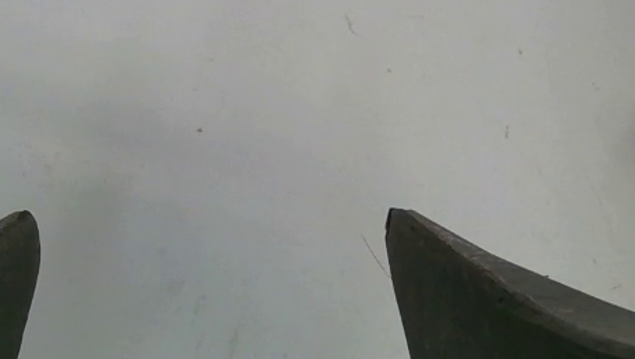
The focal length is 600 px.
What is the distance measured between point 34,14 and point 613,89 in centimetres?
33.2

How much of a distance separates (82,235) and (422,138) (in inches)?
6.88

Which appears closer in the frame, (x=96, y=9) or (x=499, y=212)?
(x=499, y=212)

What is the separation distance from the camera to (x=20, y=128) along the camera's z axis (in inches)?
10.55

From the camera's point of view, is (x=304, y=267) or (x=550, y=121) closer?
(x=304, y=267)

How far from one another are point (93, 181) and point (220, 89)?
0.276 ft

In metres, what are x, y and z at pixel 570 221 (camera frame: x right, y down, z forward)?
(0.117, 0.020, 0.306)

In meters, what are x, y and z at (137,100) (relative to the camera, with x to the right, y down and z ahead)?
(-0.091, -0.040, 0.292)

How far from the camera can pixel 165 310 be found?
236 mm

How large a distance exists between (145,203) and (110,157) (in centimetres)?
3.0

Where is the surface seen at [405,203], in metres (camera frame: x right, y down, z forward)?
(0.040, 0.011, 0.292)

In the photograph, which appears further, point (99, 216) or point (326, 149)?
point (326, 149)

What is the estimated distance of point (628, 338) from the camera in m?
0.078

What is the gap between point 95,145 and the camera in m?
0.272

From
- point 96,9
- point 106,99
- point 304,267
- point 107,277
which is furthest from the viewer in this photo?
point 96,9

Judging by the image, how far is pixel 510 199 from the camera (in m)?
0.307

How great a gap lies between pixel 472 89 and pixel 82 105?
0.210 metres

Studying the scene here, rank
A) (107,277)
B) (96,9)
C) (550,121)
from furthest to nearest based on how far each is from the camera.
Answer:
(550,121)
(96,9)
(107,277)

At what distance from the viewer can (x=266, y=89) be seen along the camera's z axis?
0.314 metres

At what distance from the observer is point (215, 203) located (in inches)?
10.59

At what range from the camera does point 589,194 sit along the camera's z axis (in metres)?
0.319

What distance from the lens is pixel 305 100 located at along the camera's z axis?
31.5 cm

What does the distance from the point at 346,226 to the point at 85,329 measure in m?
0.121
